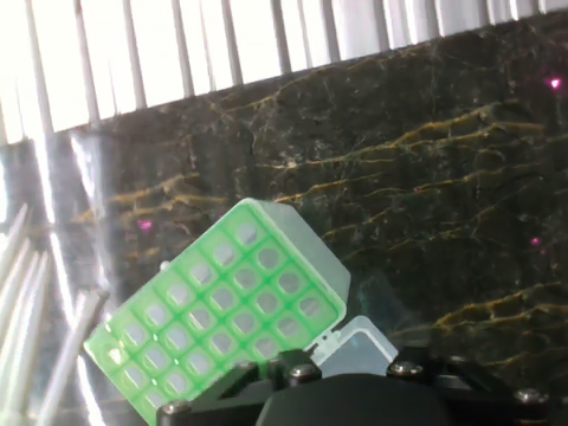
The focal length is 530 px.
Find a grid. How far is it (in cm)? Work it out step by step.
Pixel: (234, 307)
Endpoints: (129, 400), (296, 254)
Size in pixels = √((296 - 129)² + (400 - 254)²) = 222 px
Physical size ≈ 12.3 cm
Depth = focal length · physical size / size in pixels = 530 · 12.3 / 222 = 29.4 cm
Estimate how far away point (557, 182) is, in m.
0.41
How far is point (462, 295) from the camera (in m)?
0.42
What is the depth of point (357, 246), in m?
0.42
